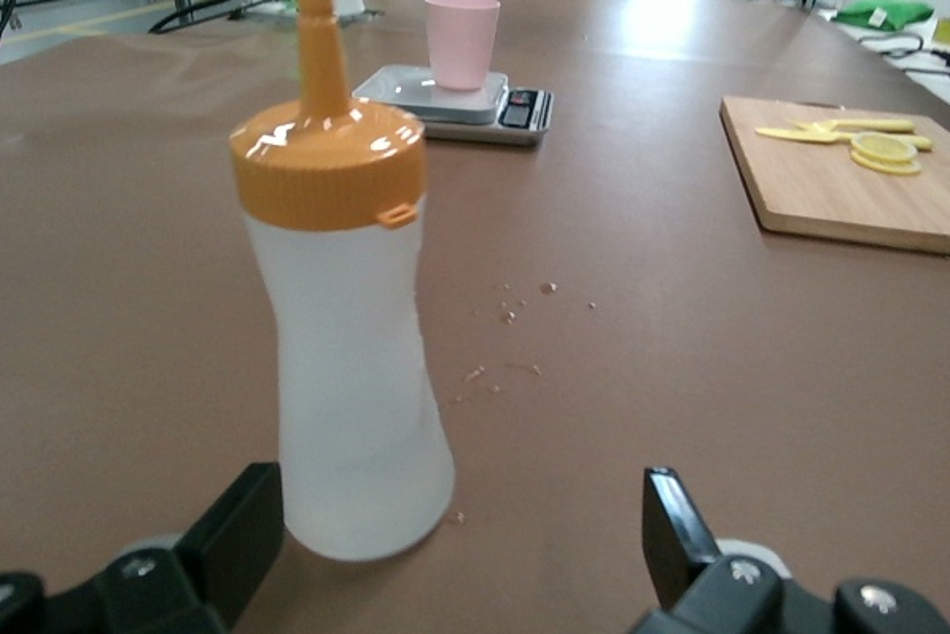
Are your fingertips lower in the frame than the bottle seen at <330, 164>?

yes

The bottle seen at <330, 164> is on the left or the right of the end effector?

left

